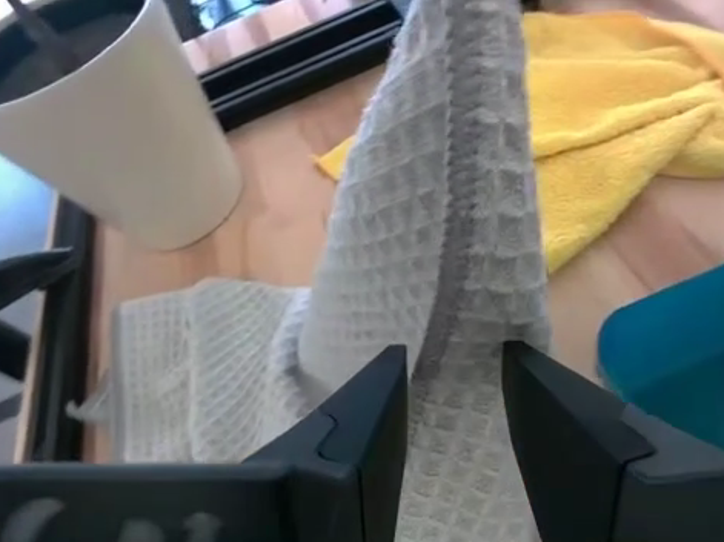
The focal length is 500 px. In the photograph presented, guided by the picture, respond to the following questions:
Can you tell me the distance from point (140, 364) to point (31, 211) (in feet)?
7.00

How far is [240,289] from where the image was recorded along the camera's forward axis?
314 millimetres

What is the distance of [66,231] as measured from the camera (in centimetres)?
39.8

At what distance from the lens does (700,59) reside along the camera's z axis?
1.041 ft

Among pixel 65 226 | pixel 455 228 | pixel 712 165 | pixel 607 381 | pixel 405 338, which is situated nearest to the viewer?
pixel 455 228

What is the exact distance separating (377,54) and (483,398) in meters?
0.38

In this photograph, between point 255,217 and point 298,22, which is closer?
point 255,217

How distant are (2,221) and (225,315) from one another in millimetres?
2248

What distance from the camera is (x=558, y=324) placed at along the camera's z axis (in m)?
0.25

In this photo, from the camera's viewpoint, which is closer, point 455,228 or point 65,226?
point 455,228

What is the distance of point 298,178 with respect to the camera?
38.1 cm

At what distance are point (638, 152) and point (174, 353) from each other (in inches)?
12.01

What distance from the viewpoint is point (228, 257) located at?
354 mm

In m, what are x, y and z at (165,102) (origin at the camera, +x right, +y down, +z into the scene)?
(-0.115, -0.099, 0.304)

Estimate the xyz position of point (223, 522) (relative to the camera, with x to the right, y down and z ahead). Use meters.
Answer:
(-0.010, 0.018, 0.037)

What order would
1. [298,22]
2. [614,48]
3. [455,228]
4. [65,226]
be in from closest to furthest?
[455,228]
[614,48]
[65,226]
[298,22]

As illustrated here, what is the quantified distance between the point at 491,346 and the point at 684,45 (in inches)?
13.34

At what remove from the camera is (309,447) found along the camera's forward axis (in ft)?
0.20

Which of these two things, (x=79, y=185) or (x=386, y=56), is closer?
(x=79, y=185)

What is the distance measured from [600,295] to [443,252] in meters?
0.18

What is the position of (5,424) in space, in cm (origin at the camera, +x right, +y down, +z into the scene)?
(-98.3, 42.7, 145.0)

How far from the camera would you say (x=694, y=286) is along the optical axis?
0.18 metres

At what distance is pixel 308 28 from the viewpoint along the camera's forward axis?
1.539 ft
